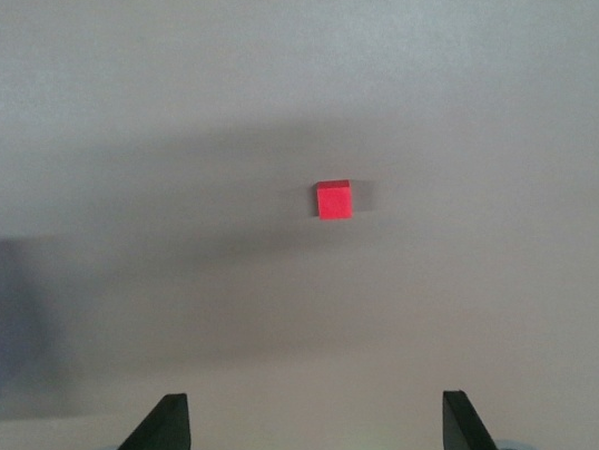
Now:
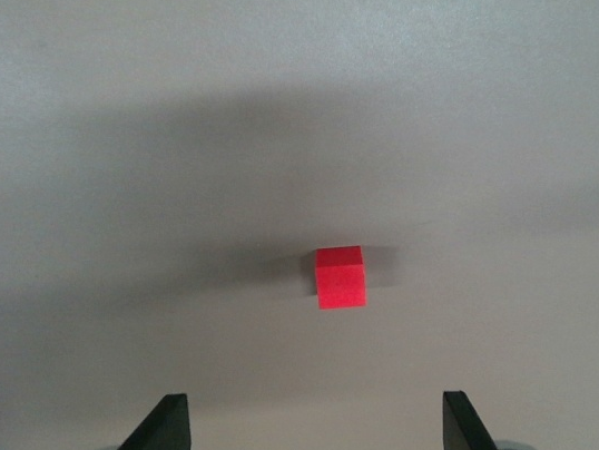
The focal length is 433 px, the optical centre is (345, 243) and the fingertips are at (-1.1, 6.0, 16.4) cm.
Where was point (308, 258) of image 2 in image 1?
[311, 188]
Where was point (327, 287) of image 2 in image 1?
[325, 203]
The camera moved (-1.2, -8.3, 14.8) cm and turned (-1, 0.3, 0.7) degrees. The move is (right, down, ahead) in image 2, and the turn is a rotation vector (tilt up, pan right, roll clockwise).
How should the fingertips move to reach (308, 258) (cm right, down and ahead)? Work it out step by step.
In image 1: (311, 188)
Lens distortion: small
Without the rotation = (311, 188) rotated by (1, -0.3, -0.7) degrees = (308, 181)
Parallax in y = 181 - 258 = -77 px
Pixels from centre = 181 - 243 = -62 px
Depth = (focal length · move down - pixels from centre · move ahead) / parallax = (433 · (-8.3) - (-62) · 14.8) / (-77) = (-3593.9 - (-917.6)) / (-77) = -2676.3 / (-77) = 34.8 cm
Right of the camera = (x - centre x) · depth / focal length = (308 - 345) · 34.8 / 433 = -3.0 cm
Down from the camera = (y - centre y) · depth / focal length = (258 - 243) · 34.8 / 433 = 1.2 cm
Offset = (right, down, depth) - fingertips = (-3.0, 1.2, 34.8) - (-1.1, 6.0, 16.4) = (-1.9, -4.8, 18.4) cm
Between the fingers? no
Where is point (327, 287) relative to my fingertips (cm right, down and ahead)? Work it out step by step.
In image 1: (325, 203)
Lens distortion: small
Without the rotation = (325, 203) rotated by (1, -0.3, -0.7) degrees = (322, 196)
Parallax in y = 196 - 287 = -91 px
Pixels from centre = 196 - 243 = -47 px
Depth = (focal length · move down - pixels from centre · move ahead) / parallax = (433 · (-8.3) - (-47) · 14.8) / (-91) = (-3593.9 - (-695.6)) / (-91) = -2898.3 / (-91) = 31.8 cm
Right of the camera = (x - centre x) · depth / focal length = (327 - 345) · 31.8 / 433 = -1.3 cm
Down from the camera = (y - centre y) · depth / focal length = (287 - 243) · 31.8 / 433 = 3.2 cm
Offset = (right, down, depth) - fingertips = (-1.3, 3.2, 31.8) - (-1.1, 6.0, 16.4) = (-0.2, -2.8, 15.4) cm
Between the fingers? no
